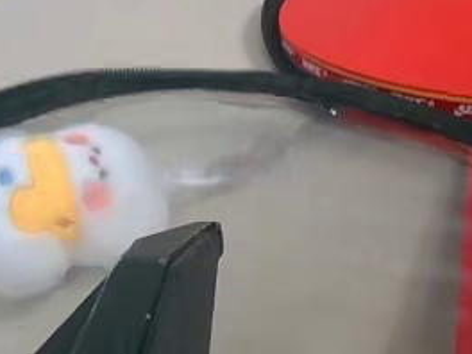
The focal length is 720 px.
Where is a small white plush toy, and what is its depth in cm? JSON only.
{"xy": [33, 208], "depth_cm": 17.9}
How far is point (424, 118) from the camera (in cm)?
24.4
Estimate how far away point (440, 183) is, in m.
0.240
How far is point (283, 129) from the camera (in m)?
0.267
